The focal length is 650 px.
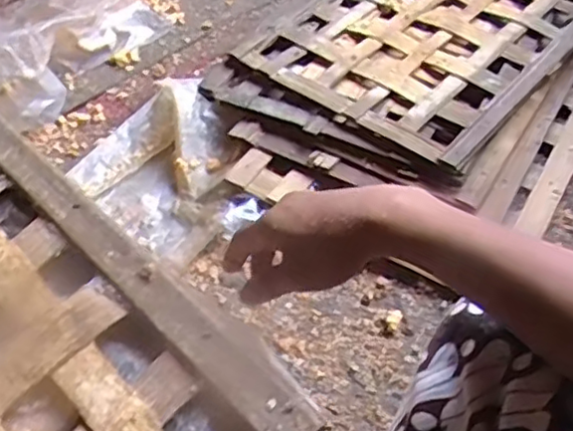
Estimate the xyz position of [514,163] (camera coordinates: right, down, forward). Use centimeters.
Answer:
(26.1, -5.9, 73.9)

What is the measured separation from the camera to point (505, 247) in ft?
1.249

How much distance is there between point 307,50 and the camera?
864 millimetres

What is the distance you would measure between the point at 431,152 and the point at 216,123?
281 millimetres

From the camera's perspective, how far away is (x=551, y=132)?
0.781m

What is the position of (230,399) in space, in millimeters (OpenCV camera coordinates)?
(-31, 100, 364)

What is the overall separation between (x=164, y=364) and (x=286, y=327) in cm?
30.2

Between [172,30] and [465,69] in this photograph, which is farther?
[172,30]

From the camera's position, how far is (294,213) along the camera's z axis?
43.5 centimetres

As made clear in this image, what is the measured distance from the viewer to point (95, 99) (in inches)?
36.10

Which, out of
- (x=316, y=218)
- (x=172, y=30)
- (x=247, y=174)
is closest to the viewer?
(x=316, y=218)

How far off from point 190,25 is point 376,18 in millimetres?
295

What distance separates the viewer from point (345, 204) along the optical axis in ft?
1.359

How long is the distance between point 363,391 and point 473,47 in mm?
486

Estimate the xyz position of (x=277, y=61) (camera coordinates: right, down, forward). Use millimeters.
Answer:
(-12, -204, 855)

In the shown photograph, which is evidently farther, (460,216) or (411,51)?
(411,51)

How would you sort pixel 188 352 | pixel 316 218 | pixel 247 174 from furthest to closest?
pixel 247 174 > pixel 316 218 > pixel 188 352

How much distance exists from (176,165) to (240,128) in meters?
0.090

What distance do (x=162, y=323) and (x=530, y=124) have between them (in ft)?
1.809

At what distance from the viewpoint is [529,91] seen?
30.69 inches

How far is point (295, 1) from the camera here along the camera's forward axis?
93.7cm

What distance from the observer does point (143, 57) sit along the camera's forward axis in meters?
0.962

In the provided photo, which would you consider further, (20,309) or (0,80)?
(0,80)
